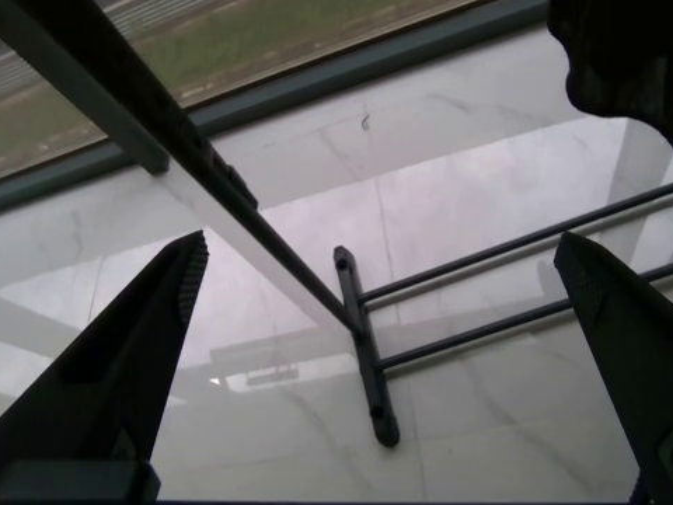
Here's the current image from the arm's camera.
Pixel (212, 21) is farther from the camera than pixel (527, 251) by 24.8 cm.
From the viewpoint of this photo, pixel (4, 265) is 135.3 cm away.
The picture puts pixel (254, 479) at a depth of 82.4 cm.
